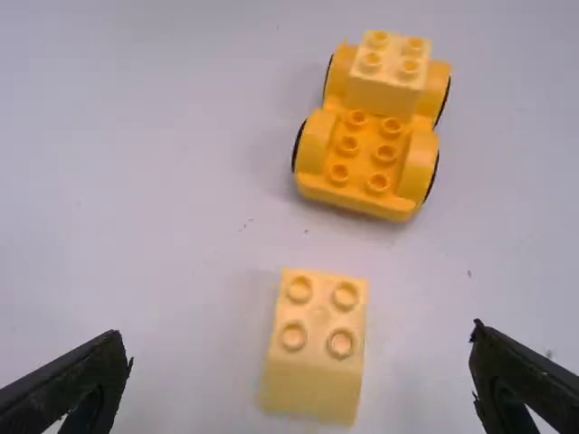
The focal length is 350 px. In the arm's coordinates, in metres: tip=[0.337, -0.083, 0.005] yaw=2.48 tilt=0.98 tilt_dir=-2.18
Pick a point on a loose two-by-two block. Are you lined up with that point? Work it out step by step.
Loose two-by-two block: at (317, 347)
Spot straight below the gripper: (304, 362)
Gap right in the image ≈ 0.004 m
Gap up in the image ≈ 0.004 m
Image right, in the arm's axes = (cos(yaw), sin(yaw)) = (cos(2.48), sin(2.48)) = (-0.789, 0.614)
Image up, in the arm's axes = (-sin(yaw), cos(yaw)) = (-0.614, -0.789)
Move = gap right × image right + gap up × image up = 0.004 × (-0.789, 0.614) + 0.004 × (-0.614, -0.789) = (-0.006, -0.001) m
Target = tip + move = (0.337, -0.083) + (-0.006, -0.001) = (0.331, -0.084) m
Distance to move = √((-0.006)² + (-0.001)²) = 0.006 m
Lined up (within 0.02 m)? 0.006 < 0.02, so yes
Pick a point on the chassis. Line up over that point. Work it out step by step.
Chassis: at (366, 154)
Spot straight below the gripper: (304, 362)
Gap right in the image ≈ 0.028 m
Gap up in the image ≈ 0.084 m
Image right, in the arm's axes = (cos(yaw), sin(yaw)) = (cos(2.48), sin(2.48)) = (-0.789, 0.614)
Image up, in the arm's axes = (-sin(yaw), cos(yaw)) = (-0.614, -0.789)
Move = gap right × image right + gap up × image up = 0.028 × (-0.789, 0.614) + 0.084 × (-0.614, -0.789) = (-0.074, -0.049) m
Target = tip + move = (0.337, -0.083) + (-0.074, -0.049) = (0.263, -0.132) m
Distance to move = √((-0.074)² + (-0.049)²) = 0.089 m
Lined up before moving (within 0.02 m)? 0.089 ≥ 0.02, so no
